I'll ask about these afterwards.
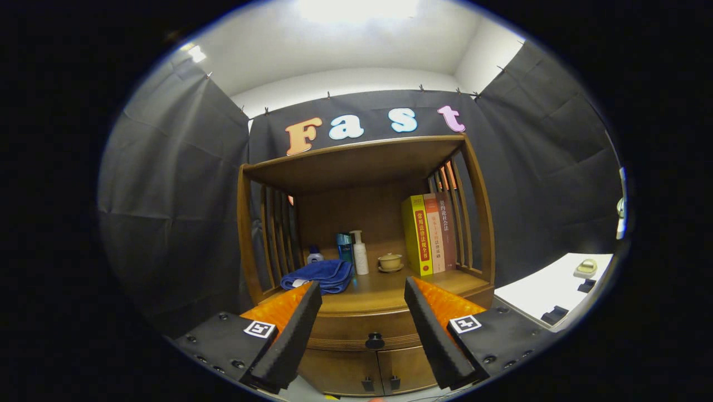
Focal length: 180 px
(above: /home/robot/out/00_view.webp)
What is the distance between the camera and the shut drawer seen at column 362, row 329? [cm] 30.6 cm
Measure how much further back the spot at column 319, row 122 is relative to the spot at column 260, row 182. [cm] 64.6 cm
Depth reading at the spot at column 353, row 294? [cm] 42.9 cm
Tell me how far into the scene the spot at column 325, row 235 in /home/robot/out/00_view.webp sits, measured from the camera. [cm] 72.3 cm
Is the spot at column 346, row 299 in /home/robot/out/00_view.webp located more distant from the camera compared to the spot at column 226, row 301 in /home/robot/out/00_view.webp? Nope
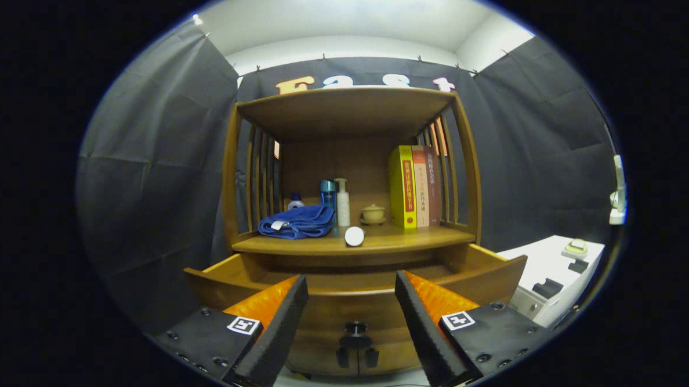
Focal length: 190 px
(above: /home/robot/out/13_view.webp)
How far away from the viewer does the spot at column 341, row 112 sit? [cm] 48.0 cm
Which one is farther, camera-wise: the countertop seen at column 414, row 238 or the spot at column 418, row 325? The countertop seen at column 414, row 238
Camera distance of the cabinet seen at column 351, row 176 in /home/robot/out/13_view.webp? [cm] 71.4 cm
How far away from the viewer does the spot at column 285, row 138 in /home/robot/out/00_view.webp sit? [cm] 114.4 cm
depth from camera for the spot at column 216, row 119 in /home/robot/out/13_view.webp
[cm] 83.2 cm
